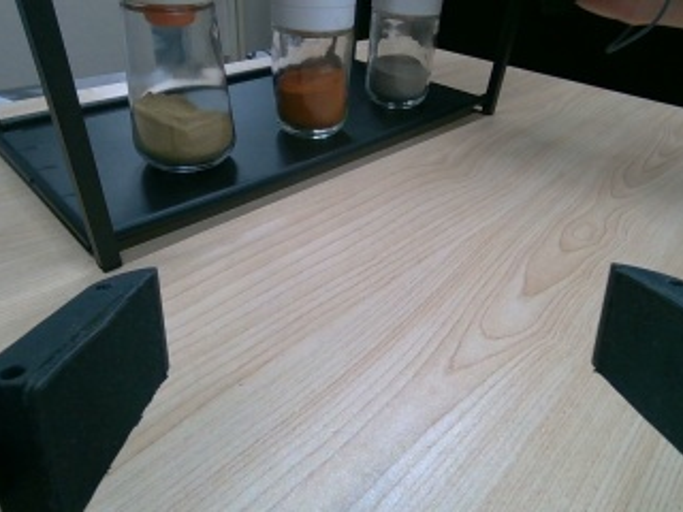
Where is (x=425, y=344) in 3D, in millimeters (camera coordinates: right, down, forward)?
(37, 39, 206)

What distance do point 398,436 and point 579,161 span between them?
0.321 meters

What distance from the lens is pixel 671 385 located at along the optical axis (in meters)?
0.077

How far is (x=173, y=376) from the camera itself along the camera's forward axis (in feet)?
0.602

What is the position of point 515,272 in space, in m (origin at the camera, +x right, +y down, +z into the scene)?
(0.095, 0.009, 0.254)

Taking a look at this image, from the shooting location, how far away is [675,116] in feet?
1.684

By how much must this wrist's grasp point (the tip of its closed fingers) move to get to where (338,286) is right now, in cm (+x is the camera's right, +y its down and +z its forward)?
(-0.9, 0.8, 12.2)

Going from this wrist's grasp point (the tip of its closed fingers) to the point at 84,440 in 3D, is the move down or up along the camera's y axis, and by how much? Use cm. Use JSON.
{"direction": "down", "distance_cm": 1.9}

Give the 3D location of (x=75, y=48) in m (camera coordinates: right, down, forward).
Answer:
(-0.809, -0.633, 1.383)

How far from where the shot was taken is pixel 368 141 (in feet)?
1.190

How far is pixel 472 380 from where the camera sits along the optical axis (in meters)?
0.190

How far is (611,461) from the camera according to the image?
0.163 meters

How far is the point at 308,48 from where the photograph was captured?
0.330 m

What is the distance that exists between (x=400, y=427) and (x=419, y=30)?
0.356 meters

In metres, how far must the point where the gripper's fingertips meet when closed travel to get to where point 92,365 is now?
0.064

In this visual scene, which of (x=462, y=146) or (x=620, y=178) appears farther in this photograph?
(x=462, y=146)

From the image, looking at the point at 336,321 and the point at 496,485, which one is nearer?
the point at 496,485

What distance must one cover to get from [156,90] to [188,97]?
0.018 m

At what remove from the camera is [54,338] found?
66mm

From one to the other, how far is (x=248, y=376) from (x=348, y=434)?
47mm

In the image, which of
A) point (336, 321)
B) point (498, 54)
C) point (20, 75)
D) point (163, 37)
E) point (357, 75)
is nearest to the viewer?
point (336, 321)

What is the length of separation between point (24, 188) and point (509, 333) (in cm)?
31.7

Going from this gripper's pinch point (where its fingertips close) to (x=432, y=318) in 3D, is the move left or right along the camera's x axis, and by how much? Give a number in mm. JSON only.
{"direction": "right", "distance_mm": 36}

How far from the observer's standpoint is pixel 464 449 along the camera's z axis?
0.539 feet

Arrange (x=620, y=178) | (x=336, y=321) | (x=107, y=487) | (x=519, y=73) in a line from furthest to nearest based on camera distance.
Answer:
(x=519, y=73) > (x=620, y=178) > (x=336, y=321) > (x=107, y=487)

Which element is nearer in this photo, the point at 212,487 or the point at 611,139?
the point at 212,487

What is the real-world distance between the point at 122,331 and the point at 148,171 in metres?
0.259
